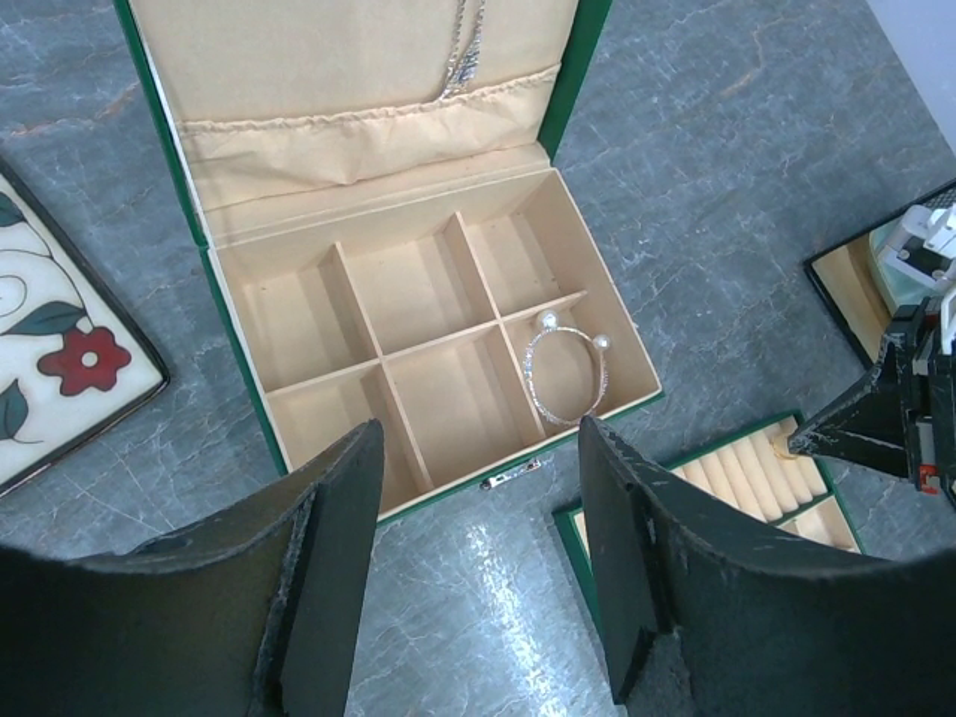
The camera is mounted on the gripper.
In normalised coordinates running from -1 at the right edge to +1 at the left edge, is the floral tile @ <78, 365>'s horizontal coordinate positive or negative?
positive
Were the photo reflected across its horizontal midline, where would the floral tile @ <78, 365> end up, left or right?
left
